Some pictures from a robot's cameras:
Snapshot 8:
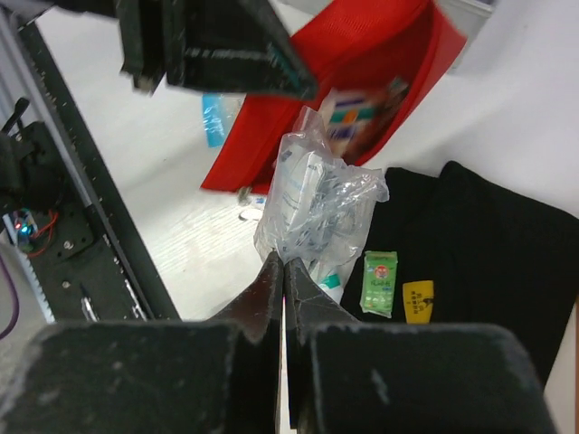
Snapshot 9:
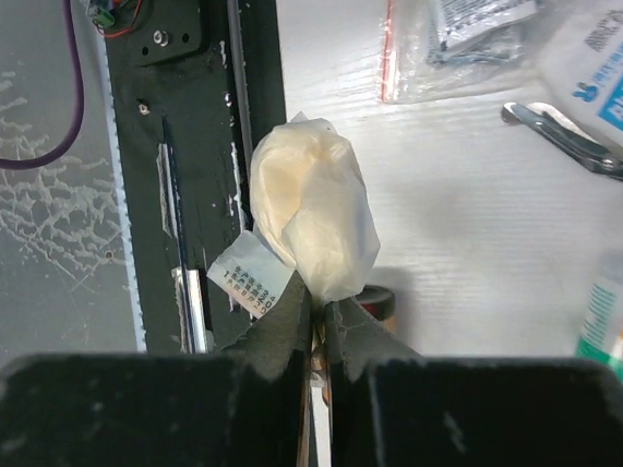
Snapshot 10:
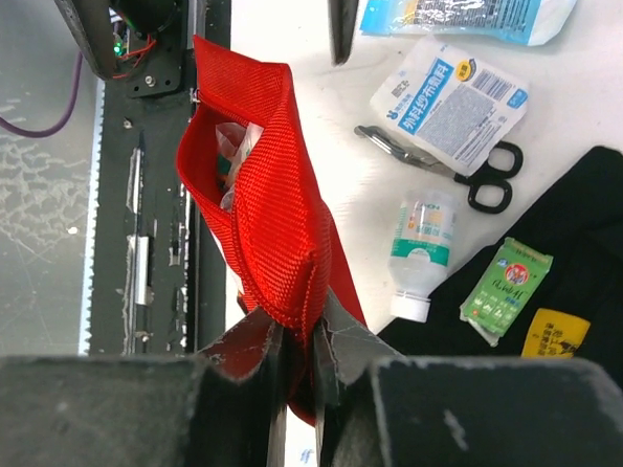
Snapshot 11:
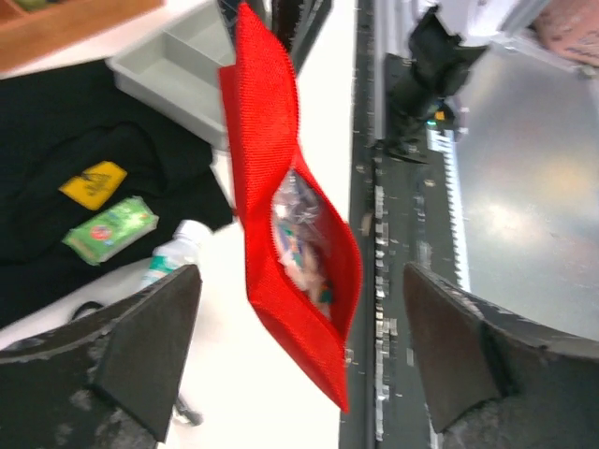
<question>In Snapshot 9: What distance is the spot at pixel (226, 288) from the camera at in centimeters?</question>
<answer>16.9cm.</answer>
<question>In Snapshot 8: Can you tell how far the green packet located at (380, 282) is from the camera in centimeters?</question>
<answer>38.4cm.</answer>
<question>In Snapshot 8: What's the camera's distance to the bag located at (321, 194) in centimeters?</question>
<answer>14.1cm.</answer>
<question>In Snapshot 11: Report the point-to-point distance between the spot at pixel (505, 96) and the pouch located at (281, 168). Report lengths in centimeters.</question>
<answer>66.4cm.</answer>
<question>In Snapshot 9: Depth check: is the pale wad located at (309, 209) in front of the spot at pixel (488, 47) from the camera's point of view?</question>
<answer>Yes.</answer>
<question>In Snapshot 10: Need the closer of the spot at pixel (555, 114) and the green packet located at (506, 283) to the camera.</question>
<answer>The green packet located at (506, 283).</answer>
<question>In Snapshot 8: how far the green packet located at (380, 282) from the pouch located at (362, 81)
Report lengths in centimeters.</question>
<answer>22.7cm.</answer>
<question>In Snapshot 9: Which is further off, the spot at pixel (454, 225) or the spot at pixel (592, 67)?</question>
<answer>The spot at pixel (454, 225).</answer>
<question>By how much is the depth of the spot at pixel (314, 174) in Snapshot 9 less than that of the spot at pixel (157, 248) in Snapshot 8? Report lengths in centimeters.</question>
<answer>33.4cm.</answer>
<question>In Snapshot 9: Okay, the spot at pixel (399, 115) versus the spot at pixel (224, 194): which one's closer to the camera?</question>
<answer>The spot at pixel (399, 115).</answer>
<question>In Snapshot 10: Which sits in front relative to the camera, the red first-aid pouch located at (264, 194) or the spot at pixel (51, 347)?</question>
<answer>The red first-aid pouch located at (264, 194).</answer>
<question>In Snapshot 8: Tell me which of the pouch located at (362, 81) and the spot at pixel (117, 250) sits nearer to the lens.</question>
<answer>The pouch located at (362, 81).</answer>
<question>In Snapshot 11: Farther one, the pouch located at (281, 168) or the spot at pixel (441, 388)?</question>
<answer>The pouch located at (281, 168).</answer>
